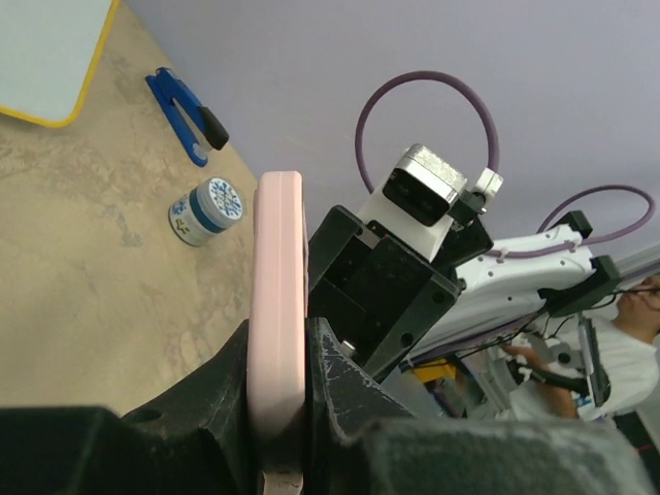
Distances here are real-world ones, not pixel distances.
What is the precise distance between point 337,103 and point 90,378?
22.43 inches

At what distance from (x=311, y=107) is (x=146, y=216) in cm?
37.1

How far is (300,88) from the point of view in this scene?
753 millimetres

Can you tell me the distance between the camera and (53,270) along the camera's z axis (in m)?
0.380

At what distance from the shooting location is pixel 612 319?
158.0cm

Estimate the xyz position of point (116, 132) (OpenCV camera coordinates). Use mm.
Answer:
(-263, -141, 531)

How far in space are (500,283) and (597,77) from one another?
42.1 centimetres

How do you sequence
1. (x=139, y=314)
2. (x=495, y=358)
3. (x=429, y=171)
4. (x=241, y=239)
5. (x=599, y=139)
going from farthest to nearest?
(x=495, y=358)
(x=599, y=139)
(x=241, y=239)
(x=139, y=314)
(x=429, y=171)

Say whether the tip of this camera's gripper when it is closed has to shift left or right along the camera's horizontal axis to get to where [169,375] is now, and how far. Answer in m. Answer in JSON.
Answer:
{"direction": "left", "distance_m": 0.147}

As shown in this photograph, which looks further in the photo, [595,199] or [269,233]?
[595,199]

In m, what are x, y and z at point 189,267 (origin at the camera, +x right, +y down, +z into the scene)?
(-0.173, 0.025, 0.537)

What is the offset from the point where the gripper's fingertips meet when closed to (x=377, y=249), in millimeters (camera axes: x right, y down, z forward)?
(45, -25, 145)

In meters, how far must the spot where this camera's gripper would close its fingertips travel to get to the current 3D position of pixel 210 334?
0.395

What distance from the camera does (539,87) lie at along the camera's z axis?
69.2 cm

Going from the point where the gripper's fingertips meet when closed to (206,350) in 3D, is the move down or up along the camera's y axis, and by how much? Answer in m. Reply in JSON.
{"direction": "down", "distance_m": 0.090}

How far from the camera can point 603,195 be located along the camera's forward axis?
2.486 feet

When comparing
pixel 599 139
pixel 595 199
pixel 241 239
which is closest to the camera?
pixel 241 239

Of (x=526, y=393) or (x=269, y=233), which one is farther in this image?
(x=526, y=393)

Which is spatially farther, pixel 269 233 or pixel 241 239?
pixel 241 239

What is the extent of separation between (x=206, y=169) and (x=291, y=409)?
63.4cm

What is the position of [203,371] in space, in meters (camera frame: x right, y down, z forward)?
(-0.027, 0.027, 0.093)

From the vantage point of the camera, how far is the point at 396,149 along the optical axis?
772 millimetres

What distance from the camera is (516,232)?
0.804 m

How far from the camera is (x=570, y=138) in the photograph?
28.30 inches

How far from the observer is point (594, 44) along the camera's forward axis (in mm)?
656

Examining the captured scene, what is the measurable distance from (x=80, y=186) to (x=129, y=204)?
59 millimetres

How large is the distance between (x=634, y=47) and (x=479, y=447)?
80.8cm
